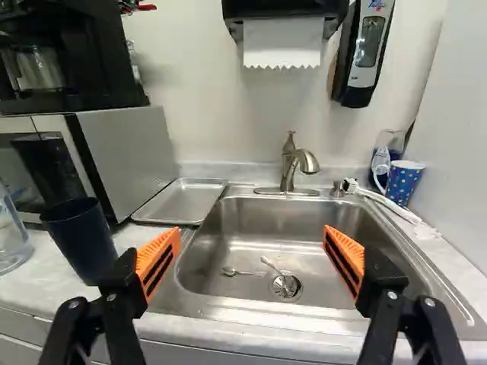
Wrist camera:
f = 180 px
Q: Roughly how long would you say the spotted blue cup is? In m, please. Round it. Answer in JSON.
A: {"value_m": 0.14}
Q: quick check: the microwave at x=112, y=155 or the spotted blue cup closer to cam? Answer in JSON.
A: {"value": "microwave"}
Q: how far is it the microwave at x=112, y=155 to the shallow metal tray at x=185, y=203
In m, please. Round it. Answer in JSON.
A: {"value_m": 0.27}
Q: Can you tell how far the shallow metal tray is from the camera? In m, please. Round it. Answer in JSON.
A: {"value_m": 0.66}
